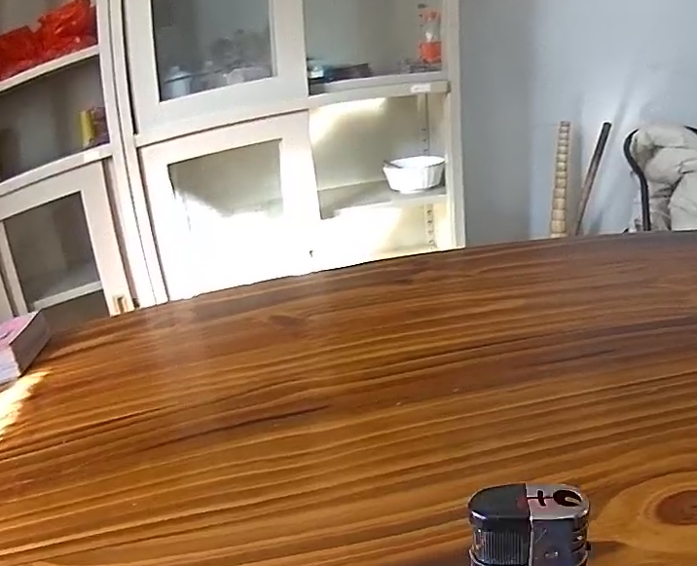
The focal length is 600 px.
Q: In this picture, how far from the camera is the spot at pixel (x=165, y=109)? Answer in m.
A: Roughly 1.407 m.
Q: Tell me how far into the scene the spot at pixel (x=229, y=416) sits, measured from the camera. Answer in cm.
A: 40.9 cm, roughly.
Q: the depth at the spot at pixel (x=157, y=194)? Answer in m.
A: Estimated at 1.475 m.
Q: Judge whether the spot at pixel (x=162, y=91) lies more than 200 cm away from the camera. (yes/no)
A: no
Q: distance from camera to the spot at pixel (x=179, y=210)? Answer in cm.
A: Estimated at 150.8 cm.
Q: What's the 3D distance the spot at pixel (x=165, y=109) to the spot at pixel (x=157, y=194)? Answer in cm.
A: About 21.1 cm apart.
